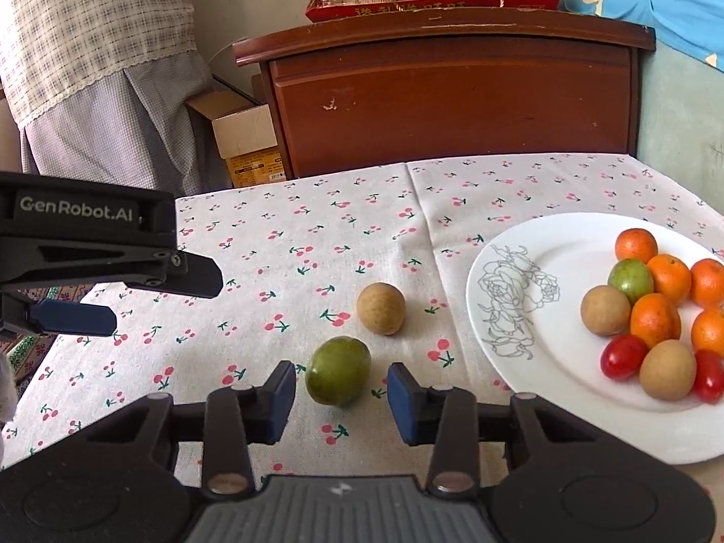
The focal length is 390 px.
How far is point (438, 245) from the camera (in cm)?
26.2
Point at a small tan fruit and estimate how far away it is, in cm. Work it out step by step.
Location: (380, 304)
Edges: (380, 282), (380, 334)
Size in the image = 334 − 282 = 52 px
Actual size ≈ 2.7 cm
Depth = focal length × actual size ÷ size in the image = 390 × 2.7 ÷ 52 = 20.2 cm
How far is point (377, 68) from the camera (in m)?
0.368
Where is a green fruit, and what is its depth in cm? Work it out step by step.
Location: (338, 372)
Edges: (328, 404), (347, 337)
Size in the image = √((347 − 328)² + (404 − 337)²) = 70 px
Actual size ≈ 3.1 cm
Depth = focal length × actual size ÷ size in the image = 390 × 3.1 ÷ 70 = 17.3 cm
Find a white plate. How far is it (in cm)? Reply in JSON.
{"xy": [529, 281], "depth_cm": 21.0}
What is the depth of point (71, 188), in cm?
8.4
